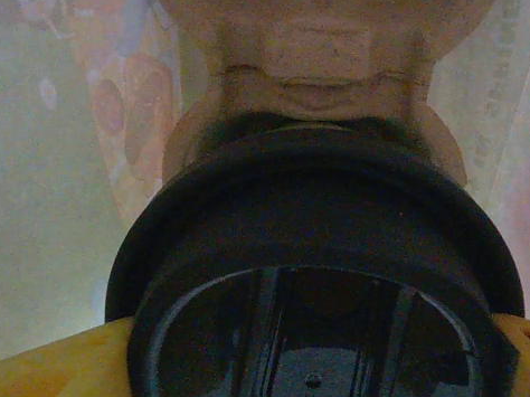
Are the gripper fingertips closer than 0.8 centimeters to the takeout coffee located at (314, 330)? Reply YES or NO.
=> NO.
